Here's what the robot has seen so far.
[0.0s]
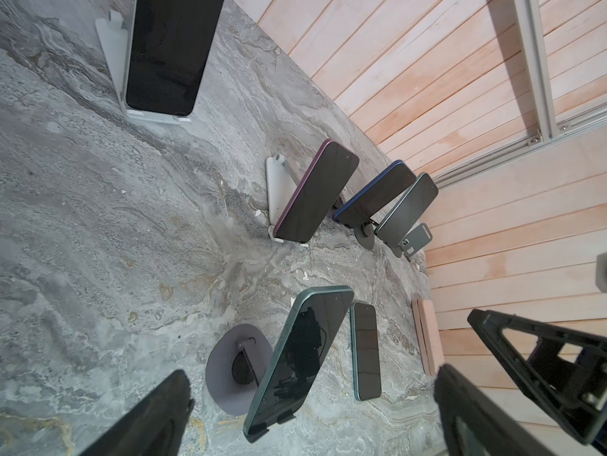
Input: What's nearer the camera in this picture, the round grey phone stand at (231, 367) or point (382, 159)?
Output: round grey phone stand at (231, 367)
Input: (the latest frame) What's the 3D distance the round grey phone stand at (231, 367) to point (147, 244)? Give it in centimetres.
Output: 15.1
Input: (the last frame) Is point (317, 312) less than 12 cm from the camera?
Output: No
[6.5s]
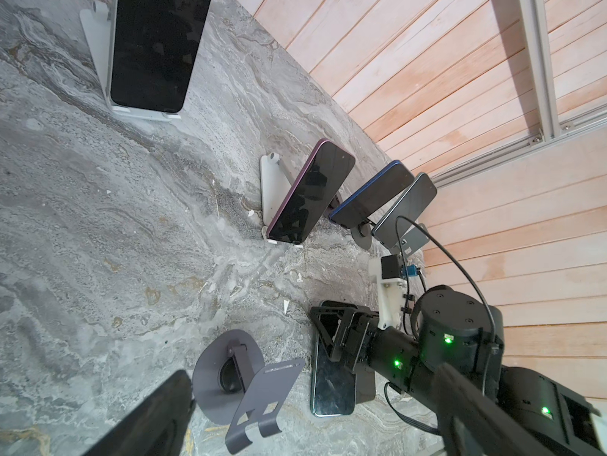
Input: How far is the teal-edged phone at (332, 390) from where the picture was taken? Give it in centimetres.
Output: 36.7
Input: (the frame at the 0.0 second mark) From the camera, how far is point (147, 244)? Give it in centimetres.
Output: 26.3
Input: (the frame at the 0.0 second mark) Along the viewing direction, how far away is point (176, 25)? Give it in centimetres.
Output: 24.4
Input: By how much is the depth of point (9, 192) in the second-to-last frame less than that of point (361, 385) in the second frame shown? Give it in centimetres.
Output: 20.9
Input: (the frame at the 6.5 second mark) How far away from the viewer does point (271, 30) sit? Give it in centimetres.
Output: 51.5
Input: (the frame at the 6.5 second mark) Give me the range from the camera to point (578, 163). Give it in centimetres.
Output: 63.7
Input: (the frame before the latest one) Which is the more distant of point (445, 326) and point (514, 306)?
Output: point (445, 326)
